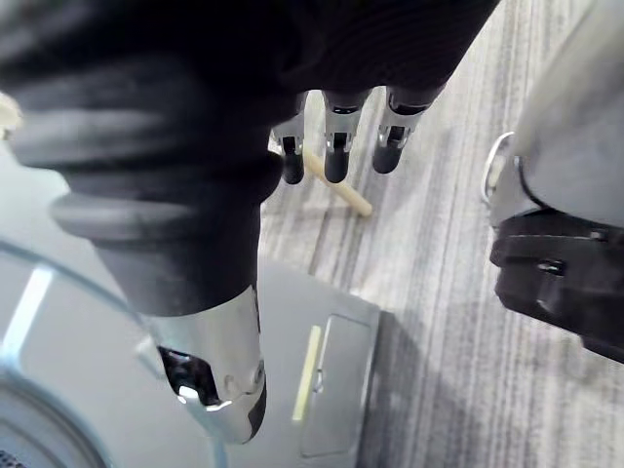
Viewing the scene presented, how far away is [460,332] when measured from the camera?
34.4 cm

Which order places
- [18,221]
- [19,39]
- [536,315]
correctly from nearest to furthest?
[19,39] → [536,315] → [18,221]

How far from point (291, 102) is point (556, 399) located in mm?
359

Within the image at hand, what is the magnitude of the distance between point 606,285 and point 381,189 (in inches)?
17.71

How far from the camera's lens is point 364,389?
1.190 feet

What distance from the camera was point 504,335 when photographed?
314 mm

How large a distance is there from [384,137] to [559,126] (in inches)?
3.05

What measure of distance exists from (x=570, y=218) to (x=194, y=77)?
0.320ft

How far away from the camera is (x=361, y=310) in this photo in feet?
1.21

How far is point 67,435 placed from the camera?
0.568 ft

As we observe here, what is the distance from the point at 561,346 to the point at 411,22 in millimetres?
347

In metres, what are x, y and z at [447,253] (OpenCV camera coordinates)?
(0.187, 0.012, 0.389)

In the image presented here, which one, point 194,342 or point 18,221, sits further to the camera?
point 18,221

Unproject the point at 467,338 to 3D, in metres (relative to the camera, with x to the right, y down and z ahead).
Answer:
(0.186, 0.108, 0.337)

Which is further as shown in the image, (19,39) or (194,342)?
(194,342)

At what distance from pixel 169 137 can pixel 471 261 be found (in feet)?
1.29

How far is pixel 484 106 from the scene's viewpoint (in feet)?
1.41

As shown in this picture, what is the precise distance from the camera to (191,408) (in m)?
0.08

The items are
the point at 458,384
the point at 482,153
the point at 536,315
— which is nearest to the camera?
the point at 536,315

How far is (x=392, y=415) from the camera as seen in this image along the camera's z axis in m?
0.36

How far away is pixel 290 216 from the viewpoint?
0.66 meters

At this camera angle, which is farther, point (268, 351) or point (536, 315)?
point (268, 351)

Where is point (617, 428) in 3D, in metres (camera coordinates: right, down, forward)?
(0.260, 0.153, 0.235)
